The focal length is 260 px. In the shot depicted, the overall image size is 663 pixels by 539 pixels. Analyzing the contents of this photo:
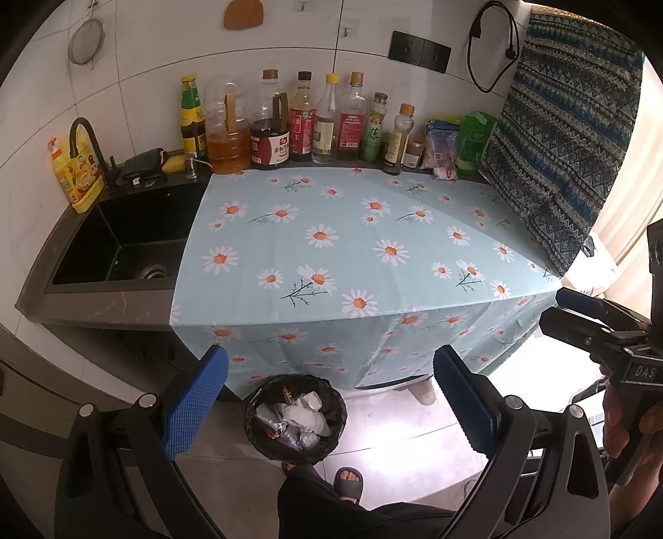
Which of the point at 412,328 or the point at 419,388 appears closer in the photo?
the point at 412,328

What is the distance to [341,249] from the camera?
454mm

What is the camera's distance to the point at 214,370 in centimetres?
9.6

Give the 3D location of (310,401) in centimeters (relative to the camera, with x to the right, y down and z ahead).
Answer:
(-5.9, 33.6, 63.4)

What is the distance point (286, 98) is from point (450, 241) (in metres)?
0.48

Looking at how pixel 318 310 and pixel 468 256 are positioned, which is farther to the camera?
pixel 468 256

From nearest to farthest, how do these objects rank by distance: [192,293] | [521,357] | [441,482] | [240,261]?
1. [192,293]
2. [240,261]
3. [441,482]
4. [521,357]

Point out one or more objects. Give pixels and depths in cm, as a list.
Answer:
- daisy-print blue cloth [331, 248]: 45.3 cm
- black sink [120, 245]: 62.3 cm
- round bin [295, 419]: 58.1 cm
- kitchen counter [124, 309]: 32.8 cm

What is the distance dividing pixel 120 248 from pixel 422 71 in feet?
3.46

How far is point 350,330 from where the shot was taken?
0.41m

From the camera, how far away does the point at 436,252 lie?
477mm

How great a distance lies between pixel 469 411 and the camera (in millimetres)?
73

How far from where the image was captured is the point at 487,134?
63.8cm

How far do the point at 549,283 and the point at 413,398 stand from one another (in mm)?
889

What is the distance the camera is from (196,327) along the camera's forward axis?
0.34 meters

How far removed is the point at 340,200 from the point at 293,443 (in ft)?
2.06

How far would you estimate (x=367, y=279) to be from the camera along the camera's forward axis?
0.42 m

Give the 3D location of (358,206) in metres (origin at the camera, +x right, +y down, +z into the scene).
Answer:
(0.056, -0.152, 0.537)
